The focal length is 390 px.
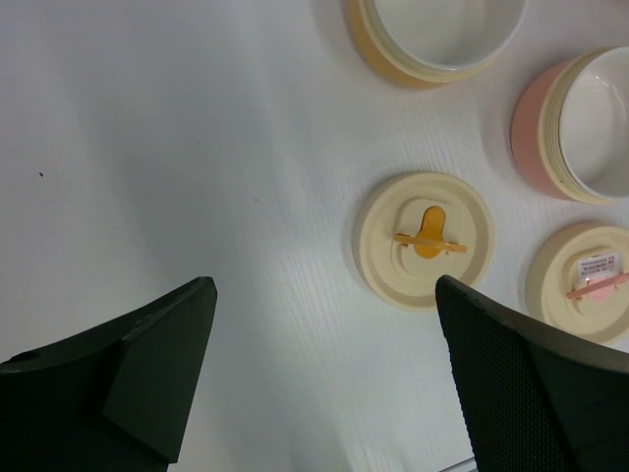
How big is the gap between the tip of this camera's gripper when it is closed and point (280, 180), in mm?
164

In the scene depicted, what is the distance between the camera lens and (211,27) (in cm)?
27.3

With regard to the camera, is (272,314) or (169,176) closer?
(169,176)

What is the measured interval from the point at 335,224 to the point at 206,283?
178 millimetres

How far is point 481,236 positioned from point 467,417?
8.88 inches

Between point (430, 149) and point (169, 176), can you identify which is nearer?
point (169, 176)

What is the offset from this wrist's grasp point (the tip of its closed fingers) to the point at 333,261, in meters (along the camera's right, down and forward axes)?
(0.011, 0.001, 0.165)

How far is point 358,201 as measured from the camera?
310 millimetres

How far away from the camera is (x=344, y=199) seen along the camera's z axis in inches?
12.11

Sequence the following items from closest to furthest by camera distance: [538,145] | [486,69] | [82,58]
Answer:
[82,58], [538,145], [486,69]

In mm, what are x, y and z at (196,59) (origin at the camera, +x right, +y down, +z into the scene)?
(-89, -127, 274)

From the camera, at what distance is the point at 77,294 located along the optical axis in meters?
0.287

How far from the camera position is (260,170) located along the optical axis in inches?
11.57

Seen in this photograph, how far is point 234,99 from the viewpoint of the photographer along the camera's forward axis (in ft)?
0.928

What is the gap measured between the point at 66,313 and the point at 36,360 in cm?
26.0

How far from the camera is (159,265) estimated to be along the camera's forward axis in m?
0.293

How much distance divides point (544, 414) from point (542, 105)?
0.898ft

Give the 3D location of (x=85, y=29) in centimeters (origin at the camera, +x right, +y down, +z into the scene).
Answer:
(-16.1, -14.2, 26.1)

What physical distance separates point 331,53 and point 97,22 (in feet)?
0.539

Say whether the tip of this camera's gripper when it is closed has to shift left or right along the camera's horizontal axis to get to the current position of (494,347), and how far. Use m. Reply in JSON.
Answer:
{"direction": "right", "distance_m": 0.043}

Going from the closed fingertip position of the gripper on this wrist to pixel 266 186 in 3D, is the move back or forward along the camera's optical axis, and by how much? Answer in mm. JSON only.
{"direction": "forward", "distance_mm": 147}

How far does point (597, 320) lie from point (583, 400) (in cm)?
36.0

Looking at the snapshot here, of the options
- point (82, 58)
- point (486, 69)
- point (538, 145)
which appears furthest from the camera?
point (486, 69)

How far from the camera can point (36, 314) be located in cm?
28.4

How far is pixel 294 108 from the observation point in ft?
0.953

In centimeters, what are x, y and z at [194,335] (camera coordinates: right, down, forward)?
(-4.2, 3.3, 12.7)

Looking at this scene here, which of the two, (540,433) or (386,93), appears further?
(386,93)
